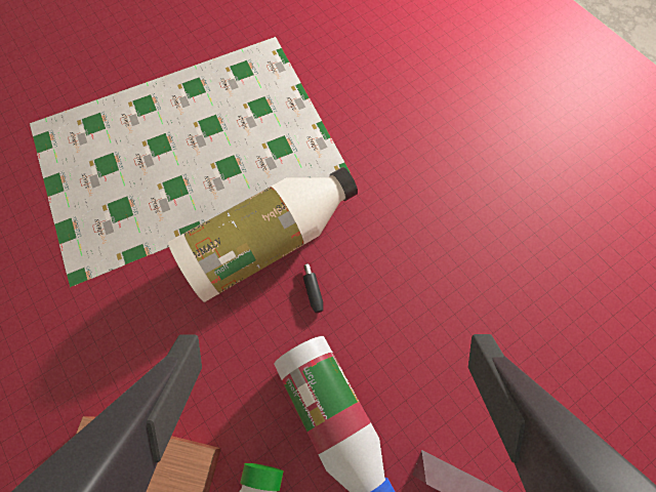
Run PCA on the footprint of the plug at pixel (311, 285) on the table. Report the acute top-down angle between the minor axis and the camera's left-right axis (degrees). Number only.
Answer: 13
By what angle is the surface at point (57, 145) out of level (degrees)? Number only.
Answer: 0
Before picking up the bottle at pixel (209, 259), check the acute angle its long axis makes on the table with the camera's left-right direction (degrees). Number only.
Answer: 32
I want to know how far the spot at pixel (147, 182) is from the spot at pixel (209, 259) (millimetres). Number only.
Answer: 154
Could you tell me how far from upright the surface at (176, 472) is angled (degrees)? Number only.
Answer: 90
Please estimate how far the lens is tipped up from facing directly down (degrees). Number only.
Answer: 22
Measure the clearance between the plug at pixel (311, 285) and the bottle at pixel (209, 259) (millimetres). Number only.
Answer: 17
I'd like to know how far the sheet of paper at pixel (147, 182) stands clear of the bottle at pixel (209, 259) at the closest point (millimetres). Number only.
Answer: 13
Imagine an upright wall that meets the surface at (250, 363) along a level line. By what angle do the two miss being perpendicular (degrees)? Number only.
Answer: 0
